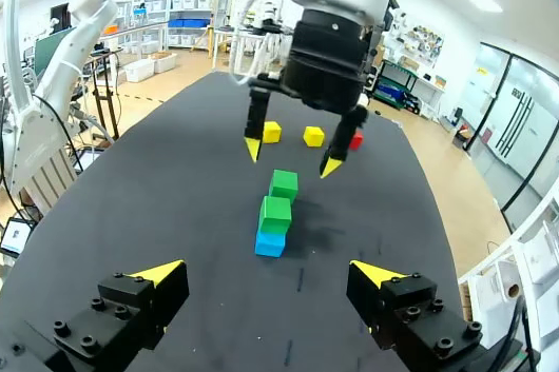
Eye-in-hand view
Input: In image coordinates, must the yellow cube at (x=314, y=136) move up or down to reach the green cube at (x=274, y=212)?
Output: down
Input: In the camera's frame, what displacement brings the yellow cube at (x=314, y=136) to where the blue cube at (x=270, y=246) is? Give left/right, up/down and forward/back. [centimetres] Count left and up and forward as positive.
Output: [8.4, -16.6, -18.9]
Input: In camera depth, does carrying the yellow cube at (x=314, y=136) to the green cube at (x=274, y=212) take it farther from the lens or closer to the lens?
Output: closer
